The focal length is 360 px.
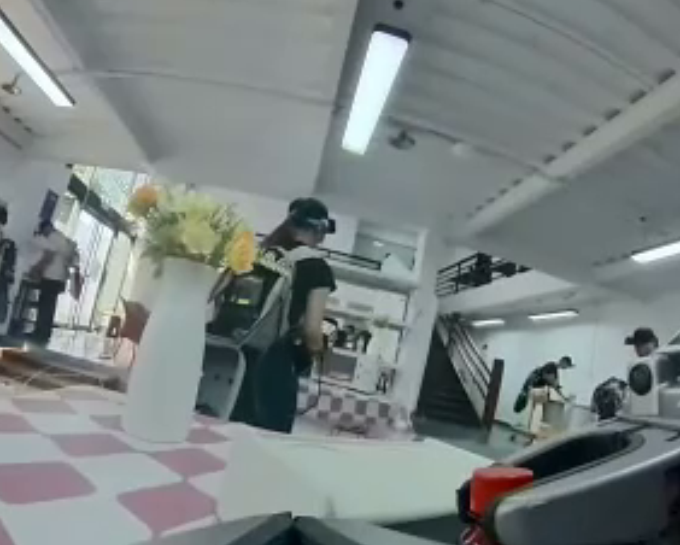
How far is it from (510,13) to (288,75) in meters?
1.59

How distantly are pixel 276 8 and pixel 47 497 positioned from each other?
2.62 metres

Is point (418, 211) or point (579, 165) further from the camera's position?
point (418, 211)

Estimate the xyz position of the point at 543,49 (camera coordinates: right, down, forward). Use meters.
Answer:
(1.242, -1.377, 1.966)

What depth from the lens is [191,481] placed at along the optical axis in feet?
1.01

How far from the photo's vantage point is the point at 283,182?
415.8cm

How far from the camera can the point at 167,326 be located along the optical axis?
423mm

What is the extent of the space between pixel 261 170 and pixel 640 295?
5391 millimetres

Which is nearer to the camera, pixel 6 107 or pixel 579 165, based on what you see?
pixel 579 165

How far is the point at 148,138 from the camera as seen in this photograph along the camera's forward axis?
144.81 inches

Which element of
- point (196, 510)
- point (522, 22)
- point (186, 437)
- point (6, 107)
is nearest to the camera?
point (196, 510)

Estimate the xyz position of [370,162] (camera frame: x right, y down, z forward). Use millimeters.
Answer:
(316, -1132, 3745)

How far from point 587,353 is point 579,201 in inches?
99.07

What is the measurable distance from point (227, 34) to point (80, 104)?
2.08 m

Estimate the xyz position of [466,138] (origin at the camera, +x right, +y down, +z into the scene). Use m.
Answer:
(1.075, -1.147, 3.020)

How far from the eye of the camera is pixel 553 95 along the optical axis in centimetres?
229.2

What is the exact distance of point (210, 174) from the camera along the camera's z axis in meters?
4.06

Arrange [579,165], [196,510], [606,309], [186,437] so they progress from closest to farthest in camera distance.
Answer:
[196,510], [186,437], [579,165], [606,309]

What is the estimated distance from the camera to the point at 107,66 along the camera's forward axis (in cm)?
262.0

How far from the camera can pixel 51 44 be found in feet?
7.62

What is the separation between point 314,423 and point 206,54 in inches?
108.84

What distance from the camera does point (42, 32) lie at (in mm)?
2178

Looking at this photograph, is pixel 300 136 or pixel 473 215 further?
pixel 473 215
